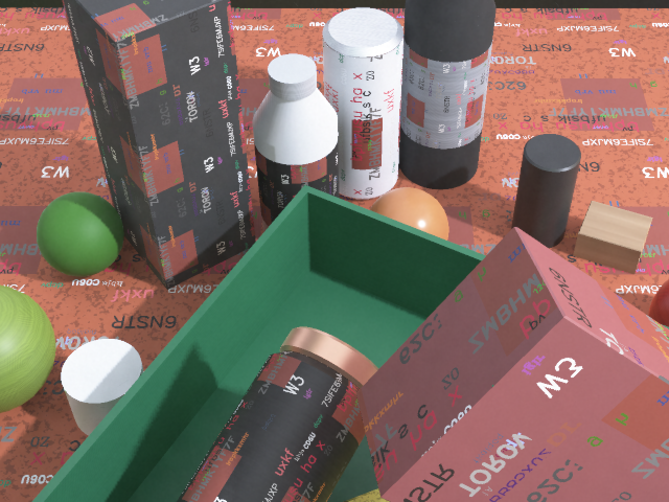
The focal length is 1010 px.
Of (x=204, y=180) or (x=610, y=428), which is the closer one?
(x=610, y=428)

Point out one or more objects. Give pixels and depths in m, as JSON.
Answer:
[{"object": "cylinder", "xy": [546, 187], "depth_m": 0.661}, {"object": "block", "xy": [613, 236], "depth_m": 0.680}, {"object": "jar", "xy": [289, 427], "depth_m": 0.487}, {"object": "ball", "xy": [79, 233], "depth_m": 0.655}]

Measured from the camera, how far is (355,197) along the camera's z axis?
735 mm

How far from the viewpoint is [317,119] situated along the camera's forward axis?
2.092 ft

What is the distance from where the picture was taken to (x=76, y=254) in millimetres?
658

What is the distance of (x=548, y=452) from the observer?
39.6 centimetres

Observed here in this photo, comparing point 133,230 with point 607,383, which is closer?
point 607,383

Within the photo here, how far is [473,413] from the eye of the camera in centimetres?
37.9

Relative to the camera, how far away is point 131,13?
21.83 inches

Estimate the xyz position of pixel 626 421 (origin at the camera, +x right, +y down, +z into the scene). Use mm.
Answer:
(114, 67, 393)

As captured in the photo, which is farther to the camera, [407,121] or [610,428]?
[407,121]

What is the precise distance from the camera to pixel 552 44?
34.19 inches

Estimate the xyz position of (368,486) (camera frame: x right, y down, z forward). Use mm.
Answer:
(19, 134, 578)

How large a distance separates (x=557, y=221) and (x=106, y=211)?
302 mm

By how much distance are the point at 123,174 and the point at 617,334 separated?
36.2 cm

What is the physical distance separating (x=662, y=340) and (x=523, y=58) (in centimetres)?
47.3

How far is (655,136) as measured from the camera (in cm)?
78.5

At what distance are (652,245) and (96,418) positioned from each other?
1.287 ft
